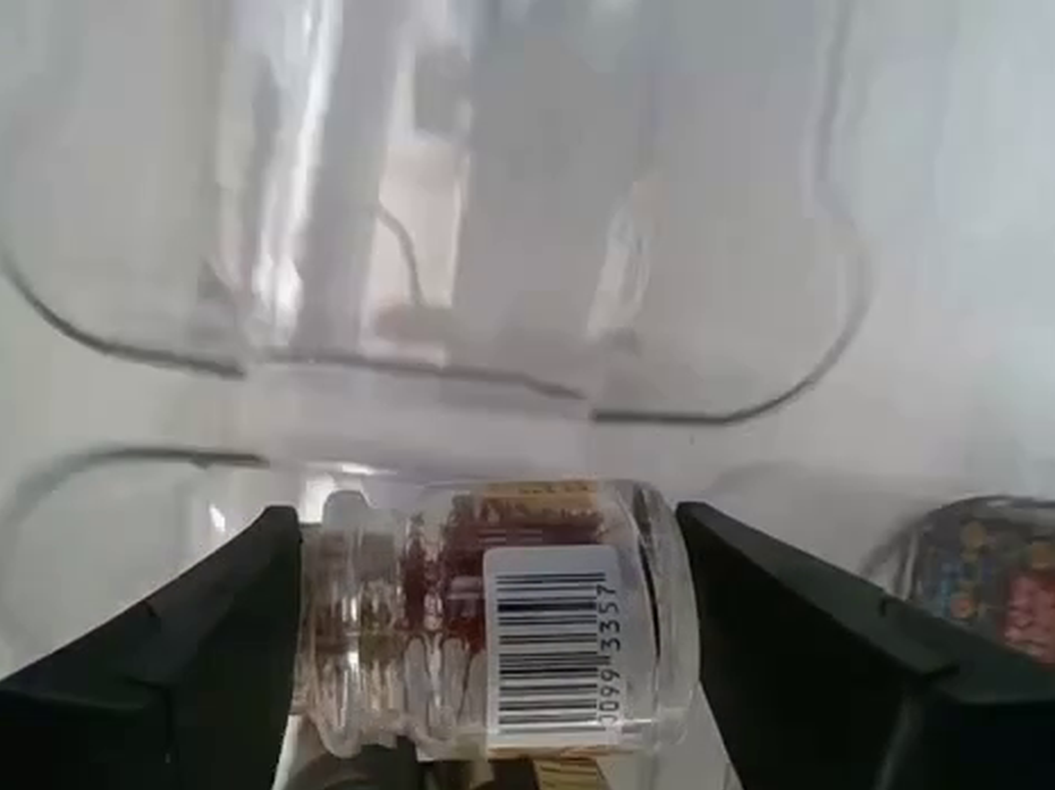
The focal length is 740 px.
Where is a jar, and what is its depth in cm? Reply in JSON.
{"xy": [498, 634], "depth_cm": 9.8}
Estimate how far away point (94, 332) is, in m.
0.244
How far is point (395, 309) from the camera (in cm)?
24.8
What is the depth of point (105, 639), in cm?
6.5
